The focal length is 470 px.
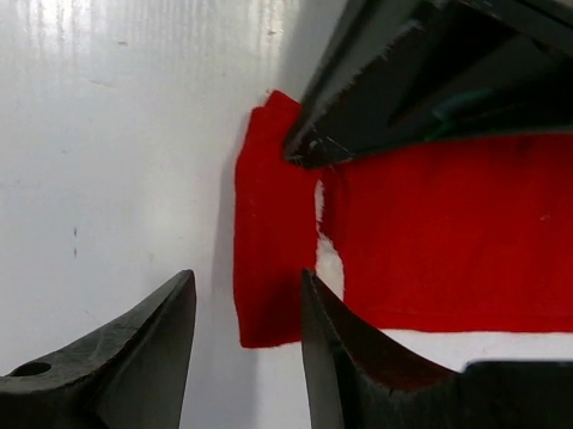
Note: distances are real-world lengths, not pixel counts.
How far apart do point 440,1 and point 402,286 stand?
119mm

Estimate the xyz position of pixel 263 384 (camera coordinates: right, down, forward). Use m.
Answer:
(-0.010, 0.073, 0.199)

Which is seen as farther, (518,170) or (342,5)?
(518,170)

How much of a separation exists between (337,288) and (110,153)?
4.05 inches

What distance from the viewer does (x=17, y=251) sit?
16.4 cm

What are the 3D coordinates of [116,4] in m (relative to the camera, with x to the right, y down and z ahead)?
(-0.057, -0.071, 0.155)

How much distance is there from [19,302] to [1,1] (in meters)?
0.104

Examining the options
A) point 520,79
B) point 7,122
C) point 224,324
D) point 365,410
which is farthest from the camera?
point 224,324

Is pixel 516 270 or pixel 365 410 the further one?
pixel 516 270

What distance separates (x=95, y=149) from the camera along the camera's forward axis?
6.43 inches

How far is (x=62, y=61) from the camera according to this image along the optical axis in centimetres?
15.5

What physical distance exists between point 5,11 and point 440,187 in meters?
0.167

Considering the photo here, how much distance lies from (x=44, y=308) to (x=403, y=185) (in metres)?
0.145

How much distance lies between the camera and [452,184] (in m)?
0.190

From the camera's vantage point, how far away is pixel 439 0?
4.10 inches

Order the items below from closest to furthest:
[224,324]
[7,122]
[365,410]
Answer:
[365,410] → [7,122] → [224,324]

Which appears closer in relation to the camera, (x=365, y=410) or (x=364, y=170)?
(x=365, y=410)

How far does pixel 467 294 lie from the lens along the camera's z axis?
0.202 metres

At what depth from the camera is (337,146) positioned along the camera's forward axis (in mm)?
158

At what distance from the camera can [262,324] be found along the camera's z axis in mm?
178

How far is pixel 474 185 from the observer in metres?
0.192

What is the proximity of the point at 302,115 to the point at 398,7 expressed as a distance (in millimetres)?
53

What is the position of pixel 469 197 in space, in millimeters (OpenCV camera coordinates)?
(73, -7, 193)
